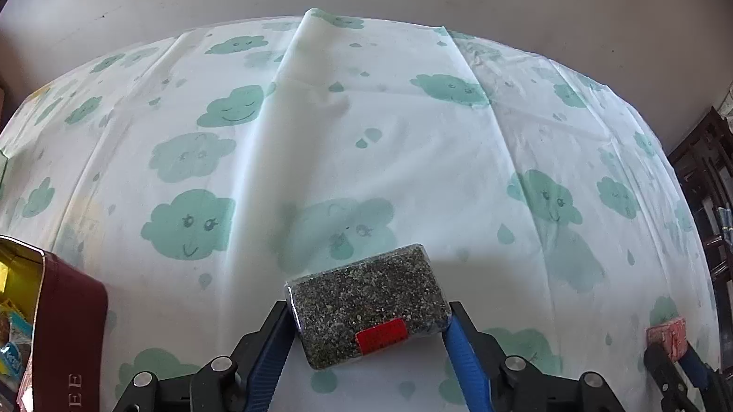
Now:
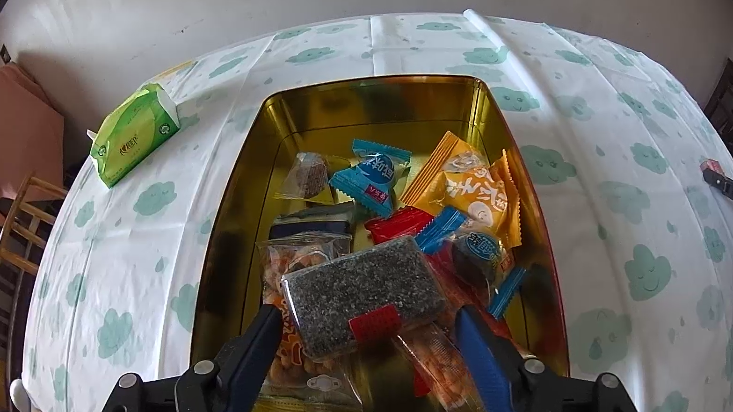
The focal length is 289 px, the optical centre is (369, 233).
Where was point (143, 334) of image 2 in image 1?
out of view
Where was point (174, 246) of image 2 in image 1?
out of view
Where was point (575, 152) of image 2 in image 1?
hidden
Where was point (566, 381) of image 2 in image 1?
on the gripper
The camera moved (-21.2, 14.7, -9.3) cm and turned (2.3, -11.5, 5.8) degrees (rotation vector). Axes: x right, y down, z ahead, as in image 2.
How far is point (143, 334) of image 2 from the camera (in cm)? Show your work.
In image 1: out of view, so can't triangulate
Estimated depth ≈ 17.0 cm
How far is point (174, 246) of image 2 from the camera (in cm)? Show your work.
In image 1: out of view, so can't triangulate
Estimated depth ≈ 20.7 cm
